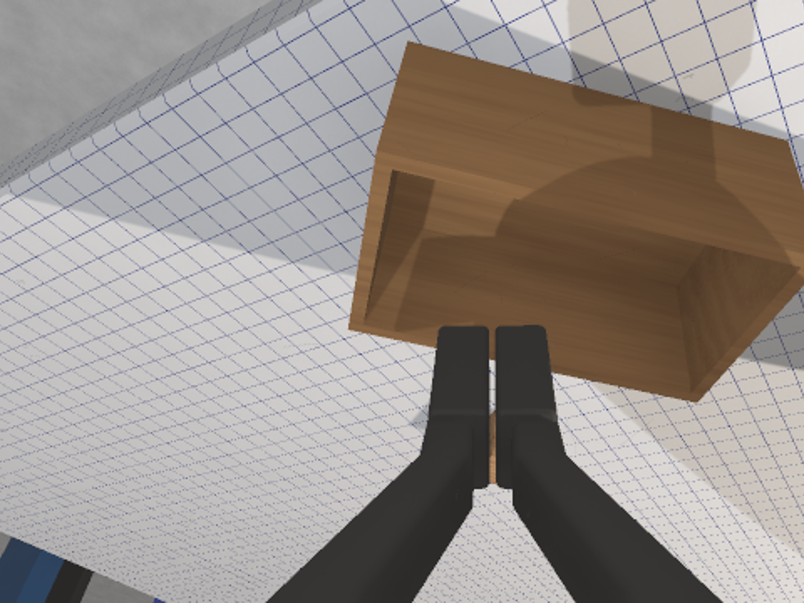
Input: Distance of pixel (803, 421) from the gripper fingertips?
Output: Approximately 249 mm.
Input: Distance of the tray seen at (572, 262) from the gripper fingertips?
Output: Approximately 138 mm.
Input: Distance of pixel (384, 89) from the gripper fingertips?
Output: Approximately 118 mm.
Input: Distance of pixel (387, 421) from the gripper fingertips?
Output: Approximately 240 mm.
